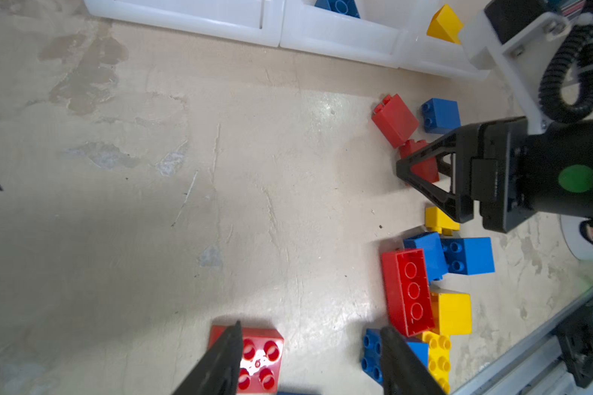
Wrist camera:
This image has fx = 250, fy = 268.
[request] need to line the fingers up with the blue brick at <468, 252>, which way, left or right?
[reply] right
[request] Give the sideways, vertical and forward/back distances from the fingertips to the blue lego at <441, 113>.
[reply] right 14.4 cm, up 4.1 cm, forward 22.2 cm
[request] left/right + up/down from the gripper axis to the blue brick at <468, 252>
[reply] right 14.9 cm, down 6.2 cm
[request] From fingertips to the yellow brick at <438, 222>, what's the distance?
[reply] around 20.4 cm
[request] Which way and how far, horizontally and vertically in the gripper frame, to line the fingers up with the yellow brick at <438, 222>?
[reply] right 12.9 cm, down 4.6 cm
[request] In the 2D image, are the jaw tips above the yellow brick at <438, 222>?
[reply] no
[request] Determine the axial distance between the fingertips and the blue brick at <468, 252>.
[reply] around 12.7 cm
